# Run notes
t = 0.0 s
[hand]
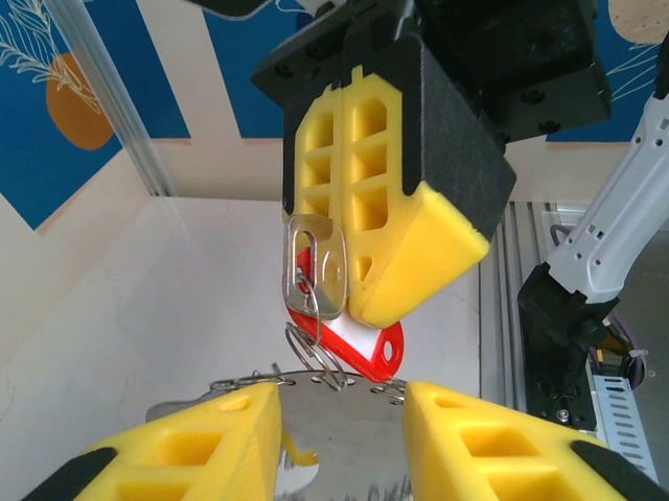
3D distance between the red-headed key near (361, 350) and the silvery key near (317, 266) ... 3 cm.
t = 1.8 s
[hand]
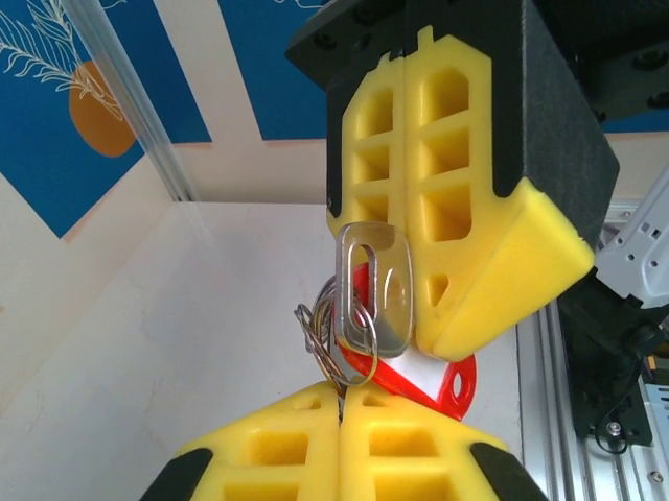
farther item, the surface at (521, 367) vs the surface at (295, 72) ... The surface at (295, 72).
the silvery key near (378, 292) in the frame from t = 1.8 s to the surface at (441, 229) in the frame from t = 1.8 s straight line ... 2 cm.
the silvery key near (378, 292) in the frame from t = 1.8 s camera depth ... 8 cm.
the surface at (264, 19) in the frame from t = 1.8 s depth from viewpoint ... 62 cm.
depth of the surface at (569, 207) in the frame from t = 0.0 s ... 72 cm.
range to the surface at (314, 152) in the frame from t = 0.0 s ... 12 cm.
